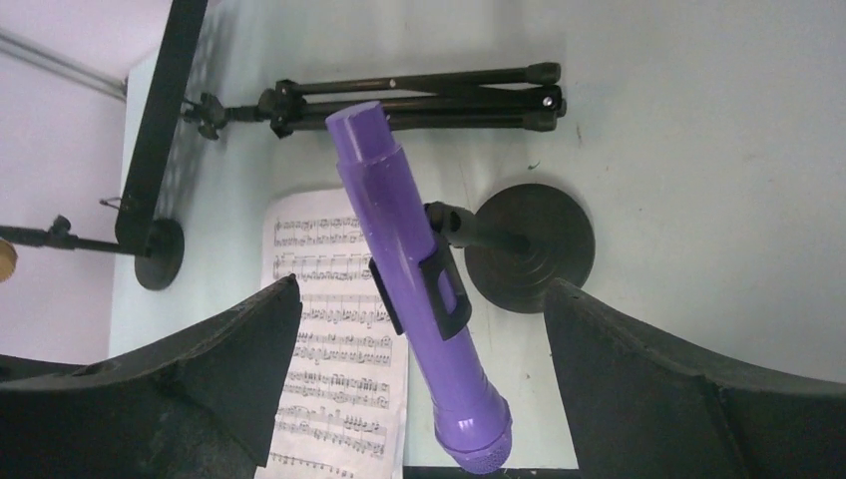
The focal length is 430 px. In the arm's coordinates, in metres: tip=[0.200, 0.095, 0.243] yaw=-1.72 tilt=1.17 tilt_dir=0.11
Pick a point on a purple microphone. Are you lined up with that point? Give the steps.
Purple microphone: pixel (415, 274)
Spot straight below the gripper: (575, 309)
Offset right in the picture ≈ -0.030 m
Offset up in the picture ≈ 0.011 m
Picture right, in the arm's axes = (cos(yaw), sin(yaw)) = (cos(-1.72), sin(-1.72)) = (-0.149, -0.989)
Picture up, in the arm's axes = (-sin(yaw), cos(yaw)) = (0.989, -0.149)
Move = offset right × picture right + offset up × picture up = -0.030 × (-0.149, -0.989) + 0.011 × (0.989, -0.149) = (0.015, 0.028) m
New position = tip + move = (0.200, 0.095) + (0.015, 0.028) = (0.215, 0.123) m
Length of the move = √(0.015² + 0.028²) = 0.032 m
Lined up (within 0.02 m)? 0.032 ≥ 0.02, so no
